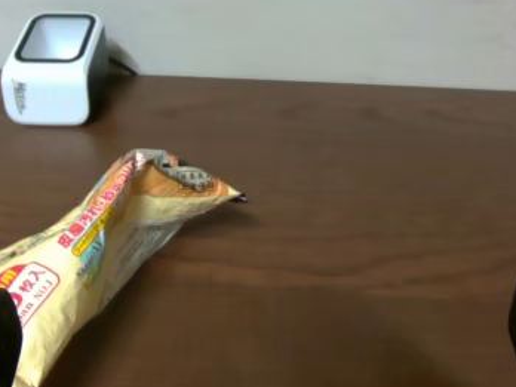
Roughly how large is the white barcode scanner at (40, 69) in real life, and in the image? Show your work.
Physical size ≈ 10.1 cm
Edges: (3, 69), (106, 69)
Size in the image = 106 - 3 = 103 px
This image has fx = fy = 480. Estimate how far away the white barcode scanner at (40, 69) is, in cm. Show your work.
Depth = focal length * physical size / size in the image = 480 * 10.1 / 103 = 47.1 cm
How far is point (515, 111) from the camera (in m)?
0.547
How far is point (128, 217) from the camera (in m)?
0.290
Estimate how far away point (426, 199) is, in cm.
40.3
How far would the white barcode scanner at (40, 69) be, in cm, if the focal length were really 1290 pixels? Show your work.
Depth = focal length * physical size / size in the image = 1290 * 10.1 / 103 = 126.5 cm
